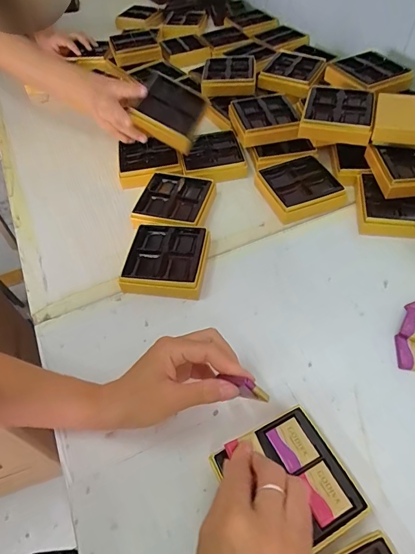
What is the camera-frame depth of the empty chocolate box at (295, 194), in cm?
55.3
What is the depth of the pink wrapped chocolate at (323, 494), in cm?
30.9
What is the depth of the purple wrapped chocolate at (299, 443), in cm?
33.2
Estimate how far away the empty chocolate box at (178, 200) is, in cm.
55.0
